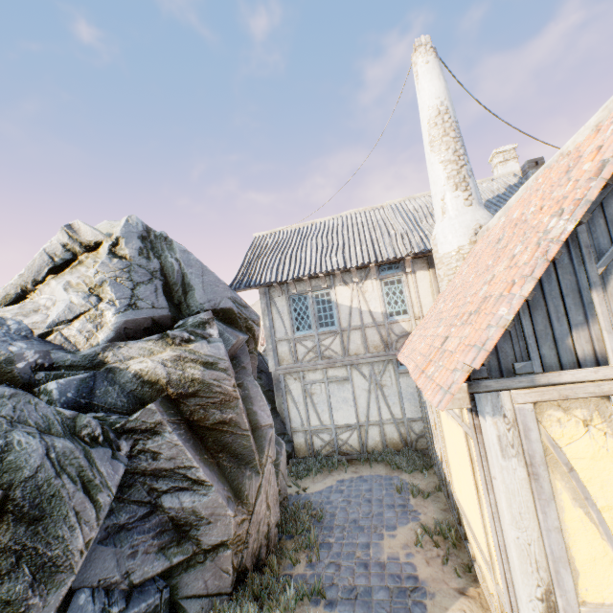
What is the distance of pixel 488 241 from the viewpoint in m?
5.86

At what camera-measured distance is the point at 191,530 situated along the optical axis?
4566mm

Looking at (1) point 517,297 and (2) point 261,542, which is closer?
(1) point 517,297

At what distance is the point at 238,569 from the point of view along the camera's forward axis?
191 inches

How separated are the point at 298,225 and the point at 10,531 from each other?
12.1 meters

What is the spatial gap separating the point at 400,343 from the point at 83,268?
27.0 ft

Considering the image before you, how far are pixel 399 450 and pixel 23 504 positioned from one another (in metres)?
8.52

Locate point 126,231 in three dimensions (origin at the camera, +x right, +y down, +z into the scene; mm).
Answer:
(-3902, -1634, 6660)

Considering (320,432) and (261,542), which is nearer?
(261,542)

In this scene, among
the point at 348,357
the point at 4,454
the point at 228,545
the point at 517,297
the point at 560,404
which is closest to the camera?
the point at 517,297

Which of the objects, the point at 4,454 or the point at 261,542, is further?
the point at 261,542

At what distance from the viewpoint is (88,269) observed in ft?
19.7

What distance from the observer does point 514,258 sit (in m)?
3.41

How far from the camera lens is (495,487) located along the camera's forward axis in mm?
3115

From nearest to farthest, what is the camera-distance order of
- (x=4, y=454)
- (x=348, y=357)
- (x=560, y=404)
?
(x=560, y=404), (x=4, y=454), (x=348, y=357)

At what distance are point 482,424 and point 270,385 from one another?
7881 mm

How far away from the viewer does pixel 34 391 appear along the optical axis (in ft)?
14.4

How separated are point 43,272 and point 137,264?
2004 mm

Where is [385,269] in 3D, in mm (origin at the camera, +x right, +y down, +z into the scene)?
(2487, -1161, 9648)

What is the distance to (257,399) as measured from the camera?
662 cm

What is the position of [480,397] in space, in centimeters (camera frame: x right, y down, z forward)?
(176, 91, 310)

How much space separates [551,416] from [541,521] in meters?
0.96

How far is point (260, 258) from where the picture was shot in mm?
11680
